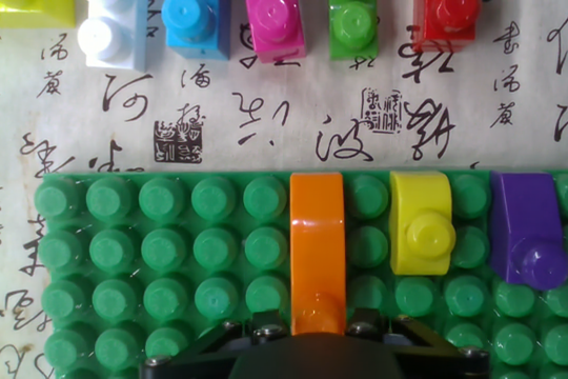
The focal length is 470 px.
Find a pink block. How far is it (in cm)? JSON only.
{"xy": [275, 20], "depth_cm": 26.6}
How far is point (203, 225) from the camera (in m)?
0.303
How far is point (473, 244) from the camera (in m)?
0.291
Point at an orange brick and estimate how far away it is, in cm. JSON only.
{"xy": [317, 193], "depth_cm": 28.1}
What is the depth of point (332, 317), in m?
0.266
